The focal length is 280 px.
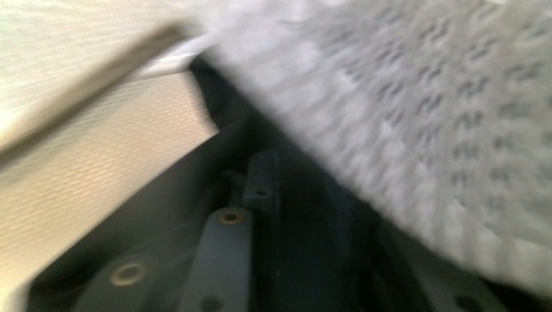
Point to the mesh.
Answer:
(422,117)

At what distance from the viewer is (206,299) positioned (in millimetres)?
48

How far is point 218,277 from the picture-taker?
52 millimetres

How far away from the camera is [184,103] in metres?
0.22
